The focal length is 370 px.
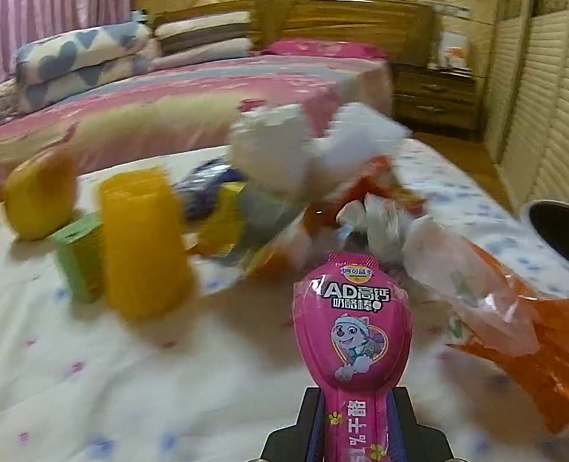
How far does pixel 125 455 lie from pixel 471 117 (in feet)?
8.20

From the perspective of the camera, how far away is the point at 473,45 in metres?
2.08

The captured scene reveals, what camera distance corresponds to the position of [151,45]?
5.406 ft

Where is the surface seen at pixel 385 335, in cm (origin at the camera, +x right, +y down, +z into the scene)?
(3.1, 3.2, 10.9)

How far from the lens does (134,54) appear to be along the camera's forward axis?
156.8 centimetres

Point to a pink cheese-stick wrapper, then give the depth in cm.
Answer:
(354, 339), 10.9 cm

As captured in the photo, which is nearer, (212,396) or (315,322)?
(315,322)

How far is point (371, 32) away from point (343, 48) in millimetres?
377

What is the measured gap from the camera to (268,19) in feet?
8.02

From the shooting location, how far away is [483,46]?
2049mm

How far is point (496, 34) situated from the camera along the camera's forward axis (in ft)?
6.47

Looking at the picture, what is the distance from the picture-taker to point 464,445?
151mm

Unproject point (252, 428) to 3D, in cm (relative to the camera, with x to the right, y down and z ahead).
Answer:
(-2.0, 10.1, 17.7)

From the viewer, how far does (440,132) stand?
89.61 inches

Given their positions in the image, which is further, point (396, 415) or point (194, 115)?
point (194, 115)

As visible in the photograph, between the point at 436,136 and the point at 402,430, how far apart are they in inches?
96.88

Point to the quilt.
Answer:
(23, 363)

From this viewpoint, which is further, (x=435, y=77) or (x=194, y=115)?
(x=435, y=77)

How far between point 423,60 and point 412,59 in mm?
70

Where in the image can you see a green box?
[80,256]
